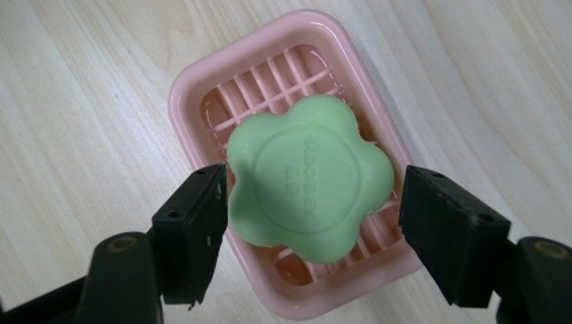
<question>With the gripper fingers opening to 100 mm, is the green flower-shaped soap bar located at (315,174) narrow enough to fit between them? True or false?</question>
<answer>True</answer>
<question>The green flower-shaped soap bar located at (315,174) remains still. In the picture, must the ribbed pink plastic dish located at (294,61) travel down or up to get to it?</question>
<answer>Down</answer>
